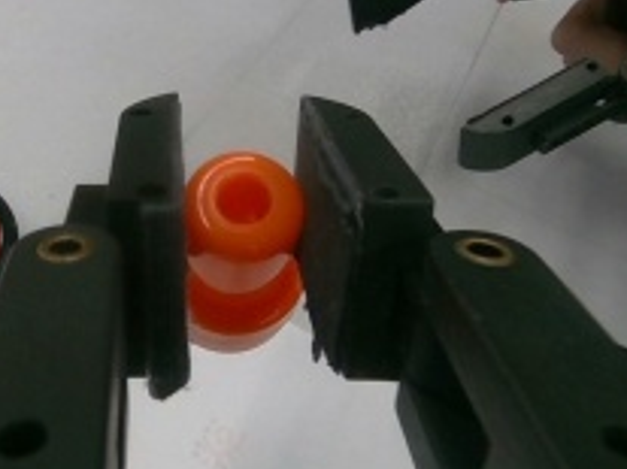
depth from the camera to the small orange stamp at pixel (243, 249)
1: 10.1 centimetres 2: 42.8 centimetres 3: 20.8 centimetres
1
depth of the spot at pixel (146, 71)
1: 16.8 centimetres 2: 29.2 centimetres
2
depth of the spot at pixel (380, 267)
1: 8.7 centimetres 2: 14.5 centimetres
1
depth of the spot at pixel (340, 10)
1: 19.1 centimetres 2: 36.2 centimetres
2
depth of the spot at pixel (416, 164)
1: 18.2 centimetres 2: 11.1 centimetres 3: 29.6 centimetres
3
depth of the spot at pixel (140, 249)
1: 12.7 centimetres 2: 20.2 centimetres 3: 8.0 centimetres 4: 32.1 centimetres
3
